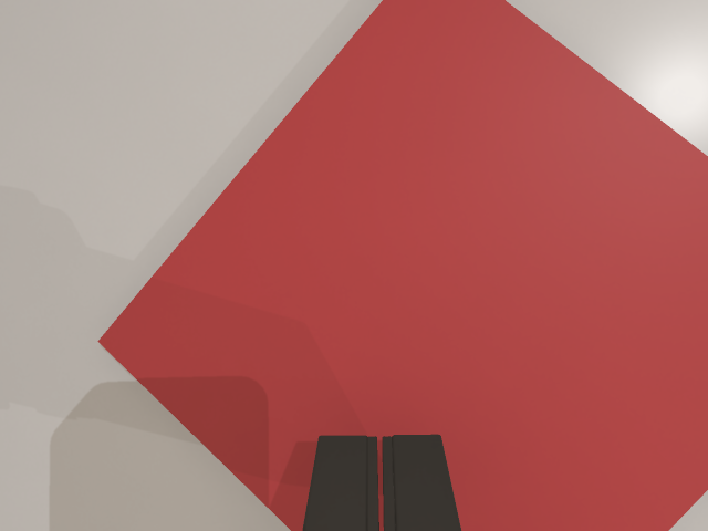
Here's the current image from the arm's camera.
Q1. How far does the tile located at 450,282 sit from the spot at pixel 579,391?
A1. Roughly 3.0 cm.

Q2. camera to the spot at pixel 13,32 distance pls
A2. The spot at pixel 13,32 sits about 12.5 cm away.

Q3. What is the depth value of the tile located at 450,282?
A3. Roughly 10.7 cm from the viewpoint.

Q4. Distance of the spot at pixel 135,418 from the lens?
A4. Somewhere near 11.8 cm.

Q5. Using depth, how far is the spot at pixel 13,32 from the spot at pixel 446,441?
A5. approx 12.6 cm

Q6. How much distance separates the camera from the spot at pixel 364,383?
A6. About 10.8 cm from the camera.

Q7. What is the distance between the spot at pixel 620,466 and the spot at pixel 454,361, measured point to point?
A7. That's roughly 3.4 cm.

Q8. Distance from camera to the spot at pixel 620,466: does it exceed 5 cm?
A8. yep

